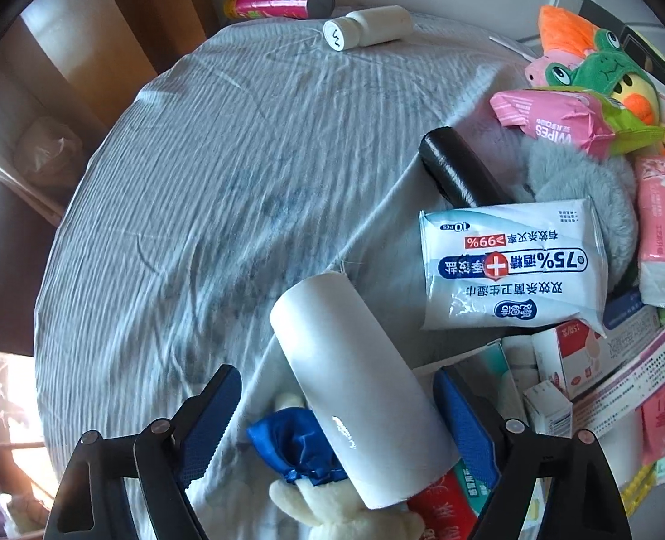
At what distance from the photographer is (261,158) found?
0.219m

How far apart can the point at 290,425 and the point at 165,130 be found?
12.65 inches

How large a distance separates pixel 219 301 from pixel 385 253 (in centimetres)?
11.6

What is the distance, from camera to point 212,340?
0.173 m

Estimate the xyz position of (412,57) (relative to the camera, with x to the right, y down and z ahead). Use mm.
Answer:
(97, -270, 265)

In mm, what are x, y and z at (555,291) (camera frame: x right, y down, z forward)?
(124, 10, 119)

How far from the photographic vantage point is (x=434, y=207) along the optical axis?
0.187 meters

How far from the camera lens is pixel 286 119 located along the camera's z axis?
0.233m

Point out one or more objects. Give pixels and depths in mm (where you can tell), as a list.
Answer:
- cream plush (342, 526)
- blue cloth (296, 443)
- white bottle (369, 27)
- white roll (360, 389): 96 mm
- white wipes pack (510, 267)

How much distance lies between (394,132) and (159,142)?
247mm

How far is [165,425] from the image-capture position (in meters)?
0.064

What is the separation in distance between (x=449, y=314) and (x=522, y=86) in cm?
35.1

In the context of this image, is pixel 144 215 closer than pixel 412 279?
No

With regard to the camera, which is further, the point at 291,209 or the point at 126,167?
the point at 126,167

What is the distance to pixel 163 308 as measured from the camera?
18.2 centimetres

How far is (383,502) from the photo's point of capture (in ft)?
0.247

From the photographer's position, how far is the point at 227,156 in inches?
8.83

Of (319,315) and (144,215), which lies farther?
(144,215)
